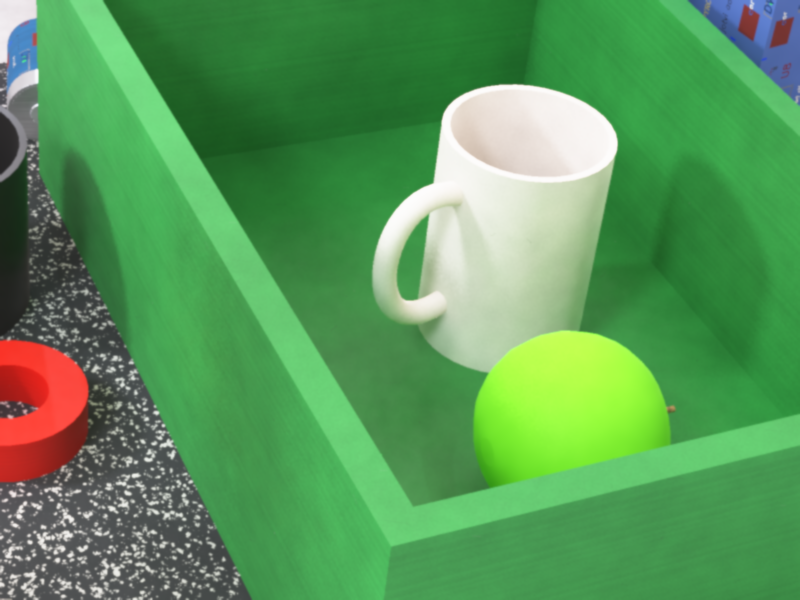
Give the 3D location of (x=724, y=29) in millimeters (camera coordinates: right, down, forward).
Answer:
(145, -121, 844)

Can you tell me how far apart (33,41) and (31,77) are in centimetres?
3.3

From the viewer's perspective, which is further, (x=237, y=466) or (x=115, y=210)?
(x=115, y=210)

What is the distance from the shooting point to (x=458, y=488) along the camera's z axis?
74.0 cm

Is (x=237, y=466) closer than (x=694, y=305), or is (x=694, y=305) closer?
(x=237, y=466)

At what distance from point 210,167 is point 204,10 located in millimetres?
81

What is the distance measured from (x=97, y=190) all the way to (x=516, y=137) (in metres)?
0.18

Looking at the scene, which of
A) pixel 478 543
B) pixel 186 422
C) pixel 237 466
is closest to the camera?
pixel 478 543

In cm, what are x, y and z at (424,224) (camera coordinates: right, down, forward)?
(1.1, -3.5, 87.9)

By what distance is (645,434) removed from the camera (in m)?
0.69

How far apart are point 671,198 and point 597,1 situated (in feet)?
0.33

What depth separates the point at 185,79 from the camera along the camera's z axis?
34.30 inches

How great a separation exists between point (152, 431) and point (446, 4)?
0.28m

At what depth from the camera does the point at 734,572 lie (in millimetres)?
630

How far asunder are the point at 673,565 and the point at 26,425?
0.26m

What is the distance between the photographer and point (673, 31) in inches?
32.32

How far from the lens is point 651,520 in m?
0.59

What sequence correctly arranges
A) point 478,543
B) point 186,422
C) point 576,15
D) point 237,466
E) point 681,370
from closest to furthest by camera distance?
point 478,543
point 237,466
point 186,422
point 681,370
point 576,15

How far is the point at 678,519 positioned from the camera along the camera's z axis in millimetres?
598

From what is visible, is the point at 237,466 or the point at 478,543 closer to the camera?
the point at 478,543

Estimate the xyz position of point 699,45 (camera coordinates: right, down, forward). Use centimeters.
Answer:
(12.7, -10.8, 80.4)

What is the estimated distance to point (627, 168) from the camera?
2.881ft

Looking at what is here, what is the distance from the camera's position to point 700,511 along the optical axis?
60.1 centimetres
